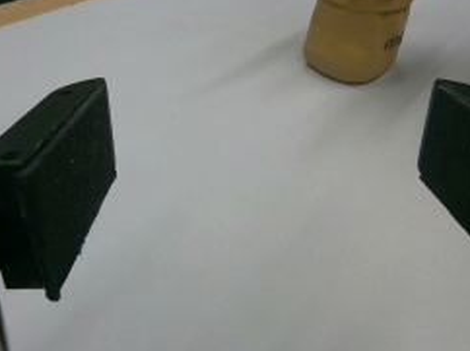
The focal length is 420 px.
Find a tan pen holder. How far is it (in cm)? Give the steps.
Position in the image: (358, 18)
Edges: (315, 9), (402, 31)
Apparent size = sqrt((402 - 315)^2 + (31 - 9)^2) = 90 px
Actual size: about 6.8 cm
Depth = focal length * actual size / apparent size = 420 * 6.8 / 90 = 31.7 cm
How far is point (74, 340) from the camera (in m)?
0.17
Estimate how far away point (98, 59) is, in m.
0.35
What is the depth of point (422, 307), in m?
0.19
